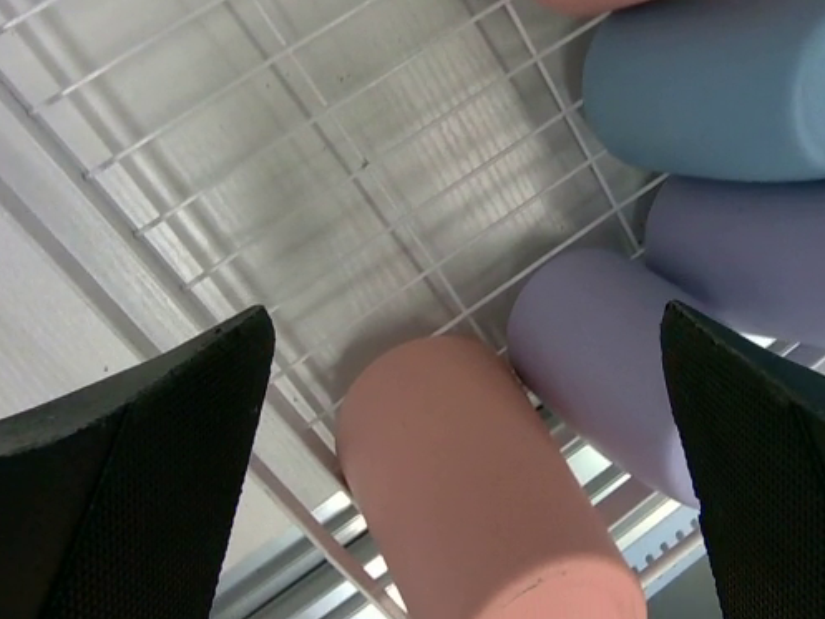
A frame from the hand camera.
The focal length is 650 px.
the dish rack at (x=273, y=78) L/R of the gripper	left
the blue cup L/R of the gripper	right
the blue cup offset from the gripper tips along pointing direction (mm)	80
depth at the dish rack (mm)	270
